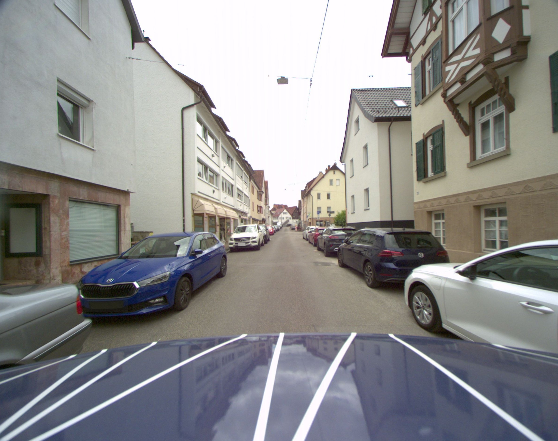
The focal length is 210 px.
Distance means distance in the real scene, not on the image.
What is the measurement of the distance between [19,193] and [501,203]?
11.5 meters

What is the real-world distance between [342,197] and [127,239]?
141 feet

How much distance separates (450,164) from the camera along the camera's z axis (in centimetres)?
723

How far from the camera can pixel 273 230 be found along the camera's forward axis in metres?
33.0

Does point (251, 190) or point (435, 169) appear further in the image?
point (251, 190)

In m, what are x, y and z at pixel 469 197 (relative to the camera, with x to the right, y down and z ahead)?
(5.86, -0.69, 6.46)

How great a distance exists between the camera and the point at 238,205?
23.6 m

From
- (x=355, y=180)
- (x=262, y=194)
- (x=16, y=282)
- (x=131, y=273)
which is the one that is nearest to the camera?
(x=131, y=273)

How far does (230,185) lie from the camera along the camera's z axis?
21838mm

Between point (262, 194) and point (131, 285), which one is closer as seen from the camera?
point (131, 285)

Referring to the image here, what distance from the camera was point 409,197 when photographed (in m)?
12.3

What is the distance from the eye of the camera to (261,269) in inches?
320

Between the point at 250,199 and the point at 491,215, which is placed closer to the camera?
the point at 491,215

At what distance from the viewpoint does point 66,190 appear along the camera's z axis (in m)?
5.69

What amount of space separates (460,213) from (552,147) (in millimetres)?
2716

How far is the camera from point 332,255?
37.6ft

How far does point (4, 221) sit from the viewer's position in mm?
5079

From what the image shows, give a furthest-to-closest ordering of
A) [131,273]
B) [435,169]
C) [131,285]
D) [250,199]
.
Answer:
[250,199] → [435,169] → [131,273] → [131,285]

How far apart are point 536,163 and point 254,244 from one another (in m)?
11.4

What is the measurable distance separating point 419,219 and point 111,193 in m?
11.6

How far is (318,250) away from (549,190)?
30.8 ft

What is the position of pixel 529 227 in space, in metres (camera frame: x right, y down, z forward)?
(5.85, 0.17, 4.86)

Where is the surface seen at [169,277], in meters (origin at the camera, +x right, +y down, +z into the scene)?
(-1.95, 1.02, 3.79)
